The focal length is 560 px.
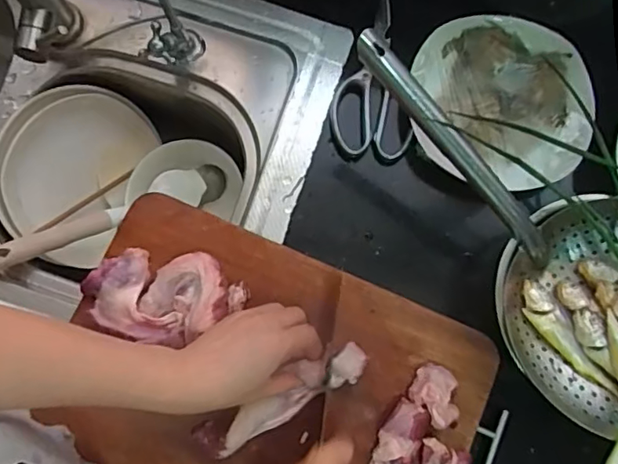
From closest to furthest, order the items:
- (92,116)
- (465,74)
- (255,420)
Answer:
(255,420)
(465,74)
(92,116)

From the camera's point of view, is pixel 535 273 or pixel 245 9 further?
pixel 245 9

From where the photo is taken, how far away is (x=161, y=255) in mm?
556

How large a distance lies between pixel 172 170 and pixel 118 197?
0.08m

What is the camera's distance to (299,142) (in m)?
0.61

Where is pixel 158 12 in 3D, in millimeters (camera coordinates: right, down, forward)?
(-176, -255, 650)

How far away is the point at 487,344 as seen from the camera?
53.3cm

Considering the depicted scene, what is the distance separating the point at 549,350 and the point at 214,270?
1.035 ft

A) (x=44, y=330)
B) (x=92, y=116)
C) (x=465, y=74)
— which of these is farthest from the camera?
(x=92, y=116)

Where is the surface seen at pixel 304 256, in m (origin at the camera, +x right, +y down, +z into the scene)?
(-0.004, 0.025, 0.560)

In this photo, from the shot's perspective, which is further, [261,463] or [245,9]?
[245,9]

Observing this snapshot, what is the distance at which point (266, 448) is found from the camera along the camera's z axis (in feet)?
1.69

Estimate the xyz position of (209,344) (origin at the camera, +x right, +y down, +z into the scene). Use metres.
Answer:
(-0.083, 0.093, 0.459)

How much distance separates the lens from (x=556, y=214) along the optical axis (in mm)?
522

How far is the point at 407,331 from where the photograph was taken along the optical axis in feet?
1.78

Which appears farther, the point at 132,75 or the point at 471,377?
the point at 132,75

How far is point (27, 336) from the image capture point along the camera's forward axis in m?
0.36

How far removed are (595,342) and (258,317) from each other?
0.29 metres

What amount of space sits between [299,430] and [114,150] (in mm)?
414

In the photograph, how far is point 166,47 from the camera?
597 mm

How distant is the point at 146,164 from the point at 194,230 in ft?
0.66

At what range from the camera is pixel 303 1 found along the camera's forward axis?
0.68 metres

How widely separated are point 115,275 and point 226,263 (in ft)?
0.35
